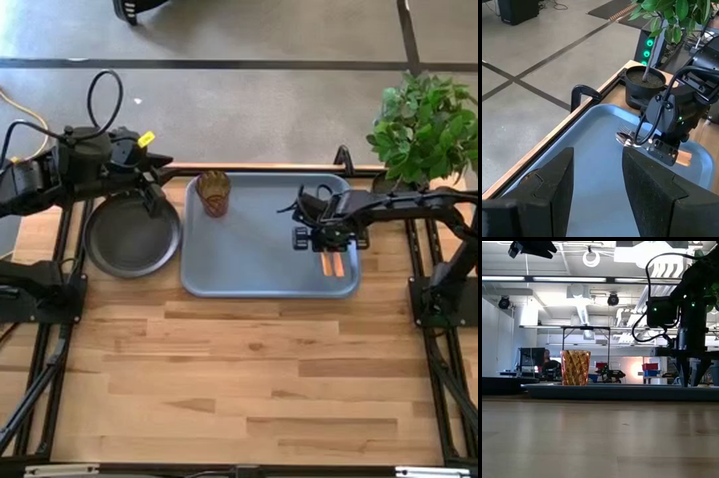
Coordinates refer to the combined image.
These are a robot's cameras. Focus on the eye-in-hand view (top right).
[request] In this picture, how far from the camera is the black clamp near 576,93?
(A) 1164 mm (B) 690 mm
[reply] B
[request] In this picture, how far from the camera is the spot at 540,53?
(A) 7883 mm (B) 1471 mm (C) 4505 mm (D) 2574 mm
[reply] D
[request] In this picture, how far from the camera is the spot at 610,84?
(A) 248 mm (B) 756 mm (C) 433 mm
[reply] B
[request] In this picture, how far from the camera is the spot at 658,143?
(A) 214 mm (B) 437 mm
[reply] B
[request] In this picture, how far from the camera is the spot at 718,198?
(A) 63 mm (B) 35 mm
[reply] A
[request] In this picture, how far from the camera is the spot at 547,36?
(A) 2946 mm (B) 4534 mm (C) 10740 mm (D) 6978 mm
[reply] A
